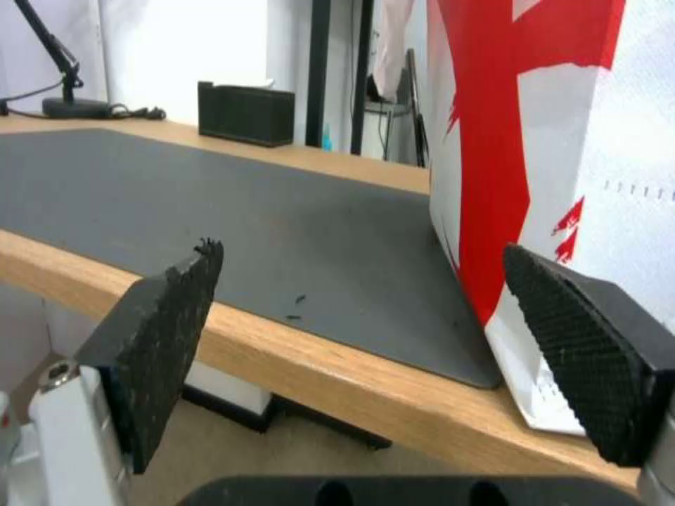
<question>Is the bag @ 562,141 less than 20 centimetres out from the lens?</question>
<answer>Yes</answer>
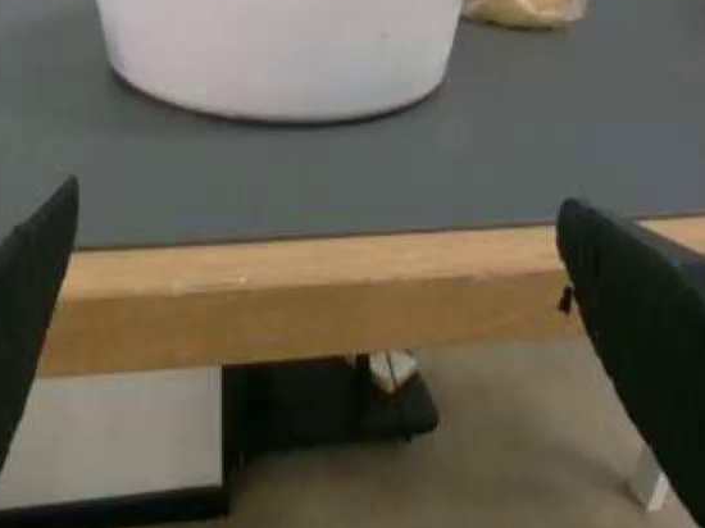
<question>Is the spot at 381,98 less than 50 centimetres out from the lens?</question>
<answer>Yes</answer>
